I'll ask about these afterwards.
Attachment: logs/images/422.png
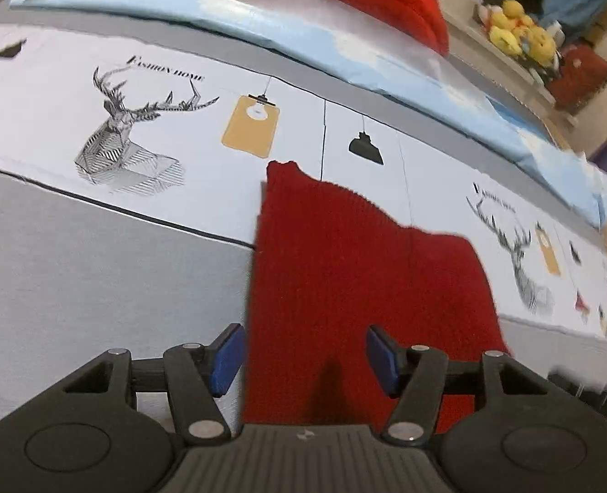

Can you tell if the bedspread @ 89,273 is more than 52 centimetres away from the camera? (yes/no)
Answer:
No.
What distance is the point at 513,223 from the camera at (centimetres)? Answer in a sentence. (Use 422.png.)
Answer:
That's 55.9 centimetres.
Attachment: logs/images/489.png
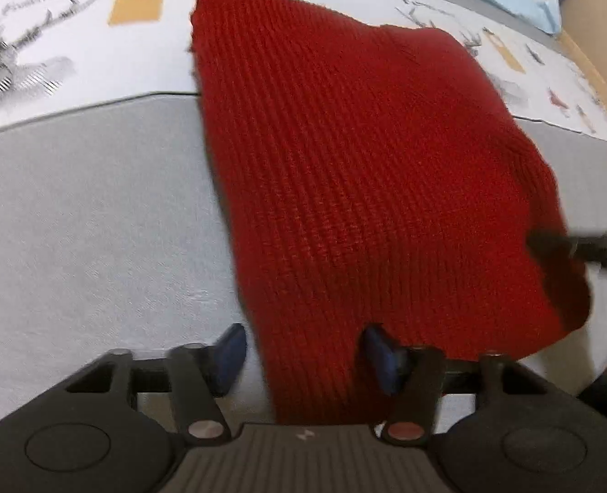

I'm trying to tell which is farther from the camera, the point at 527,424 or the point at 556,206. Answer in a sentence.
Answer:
The point at 556,206 is more distant.
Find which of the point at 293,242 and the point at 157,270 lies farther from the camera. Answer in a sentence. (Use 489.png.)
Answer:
It's the point at 157,270.
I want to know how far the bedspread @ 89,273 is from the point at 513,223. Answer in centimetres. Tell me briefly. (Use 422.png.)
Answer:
66.4 centimetres or so.
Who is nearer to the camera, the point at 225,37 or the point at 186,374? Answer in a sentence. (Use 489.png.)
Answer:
That's the point at 186,374.
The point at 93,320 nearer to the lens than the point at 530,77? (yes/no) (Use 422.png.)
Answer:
Yes.
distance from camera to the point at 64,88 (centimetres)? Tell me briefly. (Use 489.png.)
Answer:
Estimated at 22.2 centimetres.
